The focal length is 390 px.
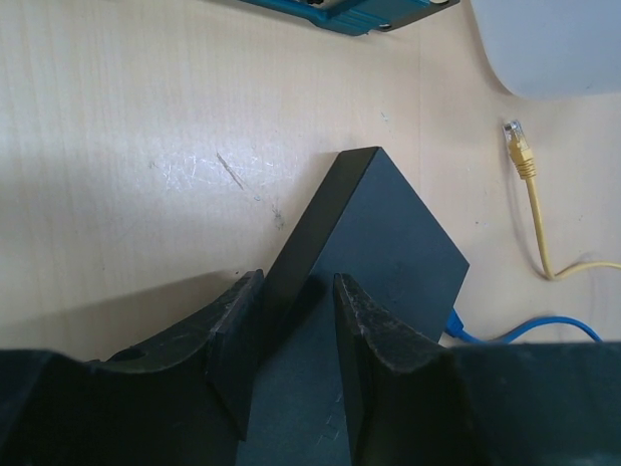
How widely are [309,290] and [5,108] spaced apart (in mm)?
109

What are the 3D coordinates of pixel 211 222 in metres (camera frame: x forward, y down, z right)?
(0.148, -0.004, -0.037)

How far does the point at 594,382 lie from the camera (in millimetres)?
32

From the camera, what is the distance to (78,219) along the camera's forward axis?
0.396ft

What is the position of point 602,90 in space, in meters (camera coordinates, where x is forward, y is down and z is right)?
(0.237, -0.087, 0.179)

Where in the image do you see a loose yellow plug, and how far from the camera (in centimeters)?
(515,141), 27.8 centimeters

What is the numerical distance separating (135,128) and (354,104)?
104mm

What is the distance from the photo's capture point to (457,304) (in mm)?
262

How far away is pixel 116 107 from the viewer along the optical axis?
12.6cm

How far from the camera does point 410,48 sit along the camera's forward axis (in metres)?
0.21

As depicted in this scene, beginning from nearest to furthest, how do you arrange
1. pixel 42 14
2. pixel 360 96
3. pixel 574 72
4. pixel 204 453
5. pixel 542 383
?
pixel 542 383, pixel 204 453, pixel 42 14, pixel 360 96, pixel 574 72

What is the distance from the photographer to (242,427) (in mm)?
113

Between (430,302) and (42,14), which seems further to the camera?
(430,302)

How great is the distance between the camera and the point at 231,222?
0.15 metres

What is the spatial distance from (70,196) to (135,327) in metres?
0.05

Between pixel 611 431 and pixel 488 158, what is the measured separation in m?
0.28

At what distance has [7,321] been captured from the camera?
0.363 feet

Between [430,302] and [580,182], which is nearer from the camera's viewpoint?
[430,302]
